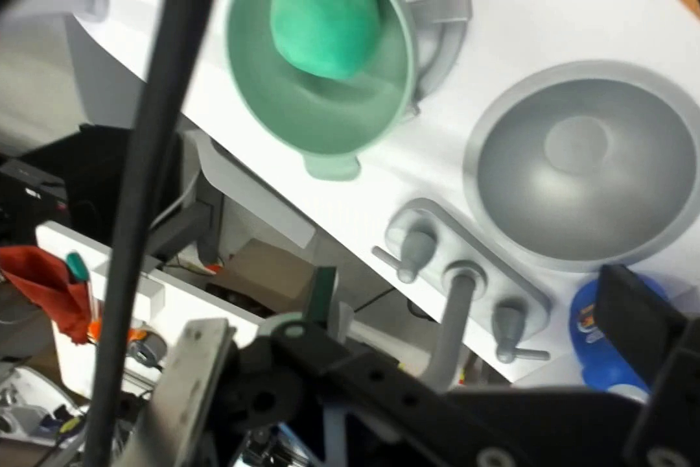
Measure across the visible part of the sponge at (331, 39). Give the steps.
Real size ≈ 5.8 cm
Opposite edges: (273, 39), (377, 39)
Size in pixels = 377 − 273 = 104 px
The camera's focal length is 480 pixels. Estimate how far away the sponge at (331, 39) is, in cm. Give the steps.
Depth = focal length × real size / size in pixels = 480 × 5.8 / 104 = 26.8 cm
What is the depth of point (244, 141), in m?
0.420
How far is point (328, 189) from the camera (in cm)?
41.8
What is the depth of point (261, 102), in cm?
31.5
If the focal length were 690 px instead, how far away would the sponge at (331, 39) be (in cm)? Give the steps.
Depth = focal length × real size / size in pixels = 690 × 5.8 / 104 = 38.5 cm
